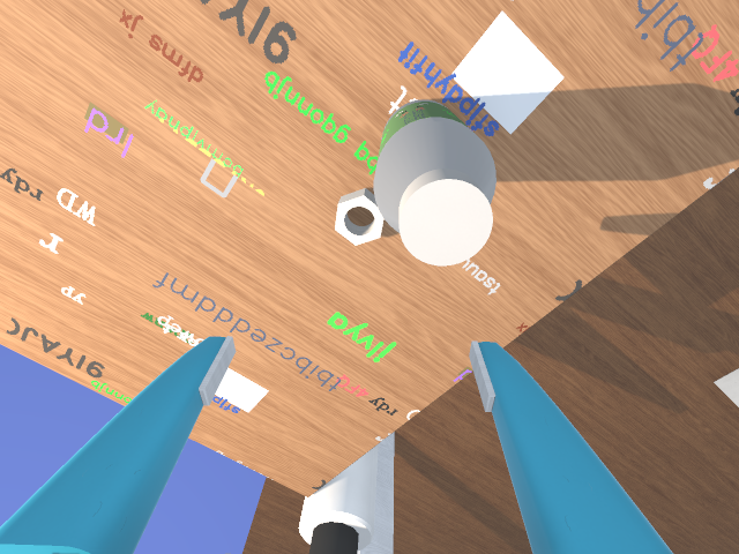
lens-to-nut seen at (356, 230) distance: 27.2 centimetres
the bottle seen at (440, 196) to the nut seen at (356, 230) dist: 15.6 centimetres
the bottle seen at (440, 196) camera depth: 11.9 centimetres
the surface at (328, 87) distance from lens: 23.6 centimetres
measured distance the surface at (634, 169) to the surface at (359, 339): 23.5 centimetres
the surface at (405, 40) ↔ the surface at (462, 481) distance: 212.2 centimetres
